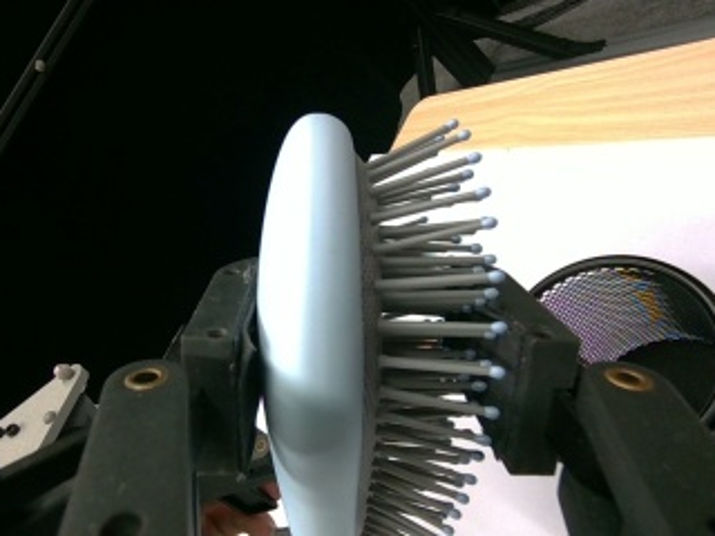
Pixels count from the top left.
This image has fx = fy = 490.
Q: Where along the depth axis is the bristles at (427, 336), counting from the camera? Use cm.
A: 8.8cm
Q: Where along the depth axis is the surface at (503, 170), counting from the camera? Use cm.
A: 43.2cm
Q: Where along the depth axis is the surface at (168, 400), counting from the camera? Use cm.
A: 6.3cm
